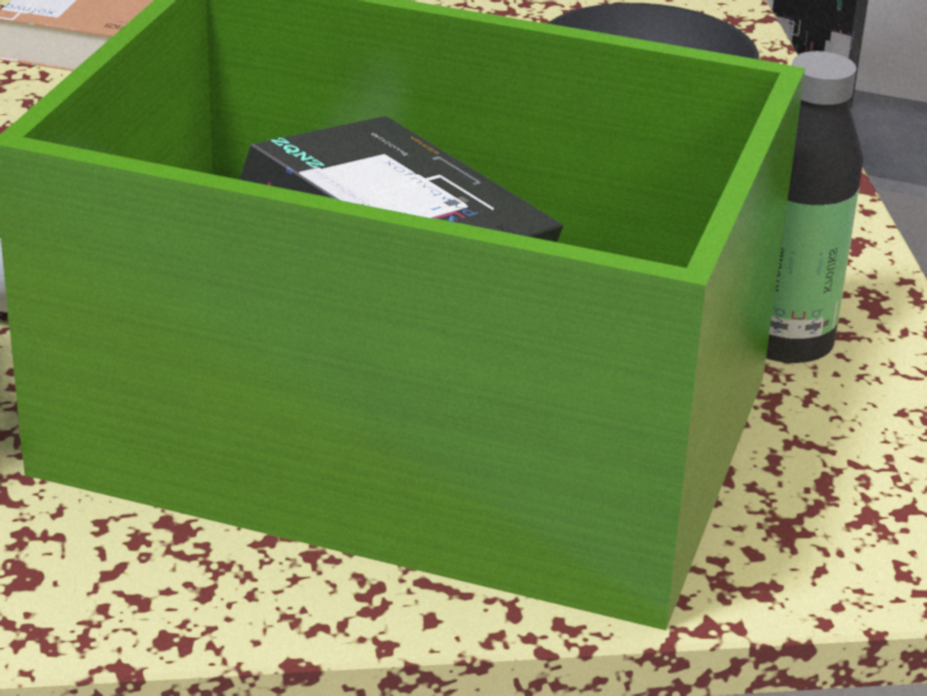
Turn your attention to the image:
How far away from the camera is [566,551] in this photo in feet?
2.852

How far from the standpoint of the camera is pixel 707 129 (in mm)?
961

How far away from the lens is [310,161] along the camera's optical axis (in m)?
0.914

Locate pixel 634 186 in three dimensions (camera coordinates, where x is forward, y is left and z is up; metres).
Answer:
(0.989, -0.081, 0.077)

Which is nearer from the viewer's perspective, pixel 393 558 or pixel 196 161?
pixel 393 558

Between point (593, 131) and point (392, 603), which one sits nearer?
point (392, 603)

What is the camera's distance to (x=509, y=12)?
4.555 feet

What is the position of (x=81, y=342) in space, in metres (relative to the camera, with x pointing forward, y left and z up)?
(0.895, 0.164, 0.002)

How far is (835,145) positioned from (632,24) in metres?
0.359

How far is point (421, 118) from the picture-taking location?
1.007 meters

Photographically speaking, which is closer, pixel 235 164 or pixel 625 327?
pixel 625 327

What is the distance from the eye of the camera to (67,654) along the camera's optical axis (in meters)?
0.849

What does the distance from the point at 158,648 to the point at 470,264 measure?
8.11 inches

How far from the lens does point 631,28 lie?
1322mm

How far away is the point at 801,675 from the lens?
88.3cm

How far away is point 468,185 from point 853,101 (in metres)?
1.325

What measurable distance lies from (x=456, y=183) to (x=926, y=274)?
1.912 m

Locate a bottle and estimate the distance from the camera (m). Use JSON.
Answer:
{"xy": [817, 214], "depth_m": 0.999}
